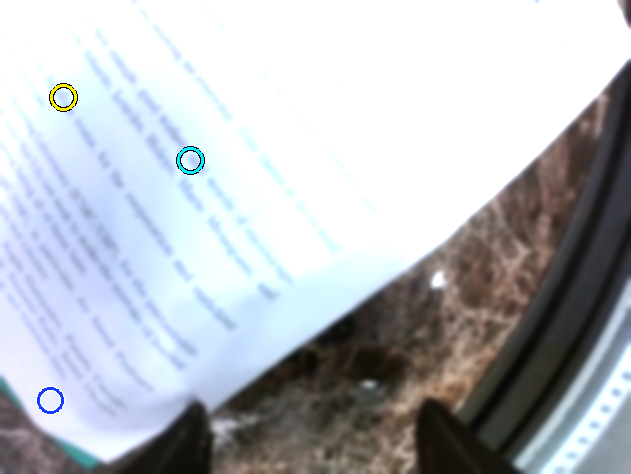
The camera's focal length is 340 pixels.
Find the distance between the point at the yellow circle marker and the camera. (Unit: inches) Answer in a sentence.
That's 2.9in.
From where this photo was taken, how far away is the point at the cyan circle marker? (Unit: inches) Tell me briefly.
About 3.3in.
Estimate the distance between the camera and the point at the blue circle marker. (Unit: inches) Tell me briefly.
Approximately 3.5in.
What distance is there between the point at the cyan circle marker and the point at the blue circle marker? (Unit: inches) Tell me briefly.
Best guess: 4.0in.
